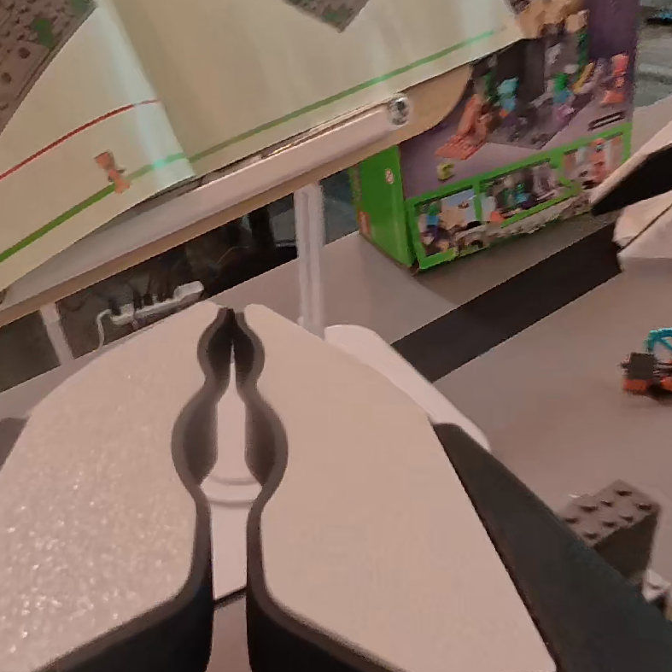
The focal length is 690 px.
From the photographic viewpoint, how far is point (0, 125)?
0.705 feet

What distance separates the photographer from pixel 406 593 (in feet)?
0.24

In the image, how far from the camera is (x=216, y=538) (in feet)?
1.11

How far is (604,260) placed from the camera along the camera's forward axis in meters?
0.51

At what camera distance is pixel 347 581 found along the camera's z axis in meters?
0.07

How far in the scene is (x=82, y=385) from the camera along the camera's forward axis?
0.10 metres

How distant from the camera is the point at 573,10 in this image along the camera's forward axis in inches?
19.31
